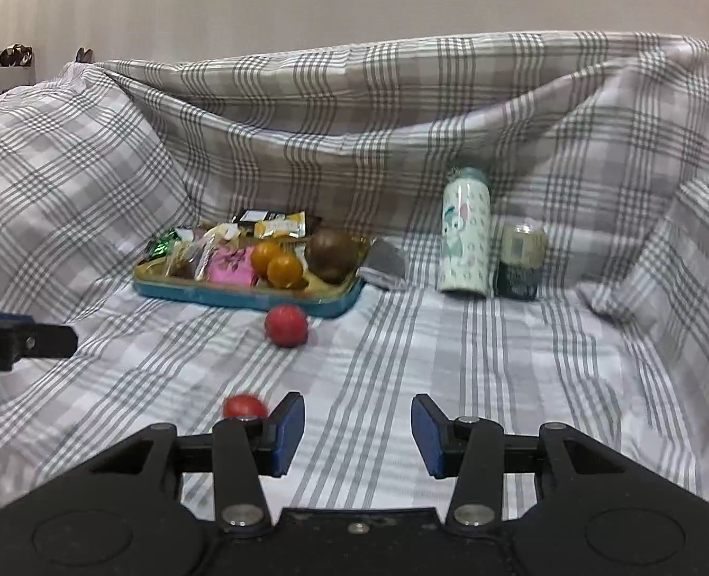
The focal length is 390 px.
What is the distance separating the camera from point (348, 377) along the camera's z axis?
329 millimetres

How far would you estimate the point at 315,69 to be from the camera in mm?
473

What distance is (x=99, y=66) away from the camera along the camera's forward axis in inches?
22.30

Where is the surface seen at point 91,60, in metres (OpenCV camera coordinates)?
(-0.546, -0.482, 0.585)

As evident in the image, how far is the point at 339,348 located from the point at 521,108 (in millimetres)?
362

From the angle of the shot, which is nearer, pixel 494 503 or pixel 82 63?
pixel 494 503

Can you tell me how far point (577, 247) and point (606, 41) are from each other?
0.962 feet

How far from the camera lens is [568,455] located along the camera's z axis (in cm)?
7.0

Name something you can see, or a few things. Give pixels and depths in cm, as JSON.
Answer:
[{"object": "red fruit", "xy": [286, 324], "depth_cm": 36.1}, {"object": "brown round fruit", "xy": [333, 254], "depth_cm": 44.6}, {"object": "white patterned bottle", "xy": [466, 233], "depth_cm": 46.5}, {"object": "blue-rimmed tray", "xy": [245, 297], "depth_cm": 42.2}, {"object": "small dark can", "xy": [521, 260], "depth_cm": 45.1}]

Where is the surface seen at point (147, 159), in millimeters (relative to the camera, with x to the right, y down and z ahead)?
(-334, -211, 553)

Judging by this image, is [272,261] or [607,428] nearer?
[607,428]

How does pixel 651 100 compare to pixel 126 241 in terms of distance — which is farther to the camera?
pixel 126 241

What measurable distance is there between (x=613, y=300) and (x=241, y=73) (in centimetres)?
57.8

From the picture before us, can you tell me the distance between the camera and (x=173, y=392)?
303mm

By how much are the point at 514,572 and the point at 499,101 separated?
21.18 inches

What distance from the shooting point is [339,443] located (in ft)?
0.866

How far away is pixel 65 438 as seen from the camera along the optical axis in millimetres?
237

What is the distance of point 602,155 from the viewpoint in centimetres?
39.3
